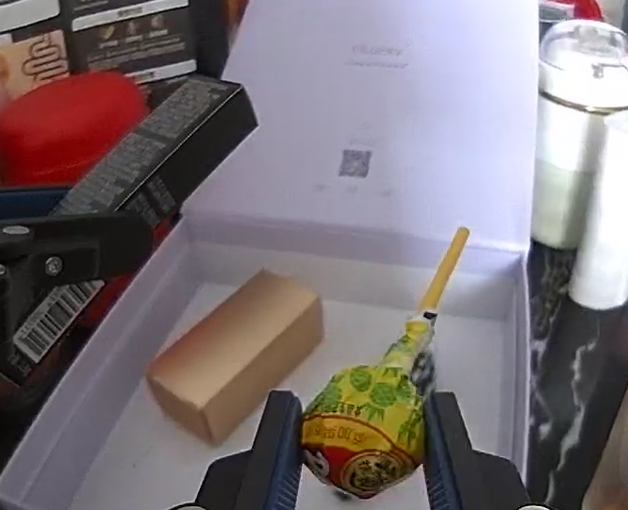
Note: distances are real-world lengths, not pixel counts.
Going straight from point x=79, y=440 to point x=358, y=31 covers 0.323 metres.
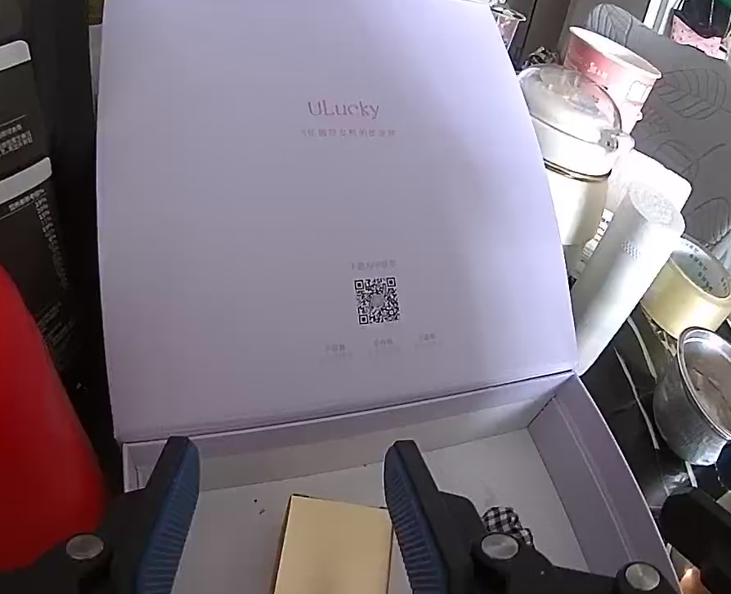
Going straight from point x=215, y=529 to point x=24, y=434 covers 0.131 metres.
